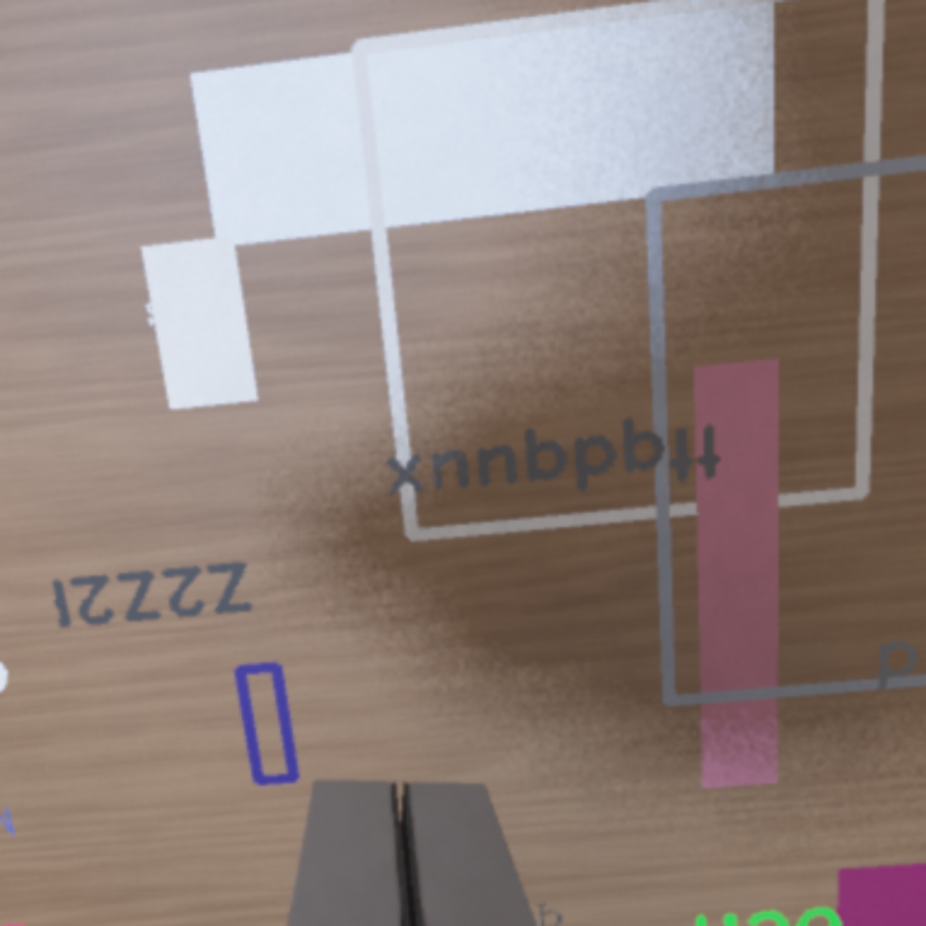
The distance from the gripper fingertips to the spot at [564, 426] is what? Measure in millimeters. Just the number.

76

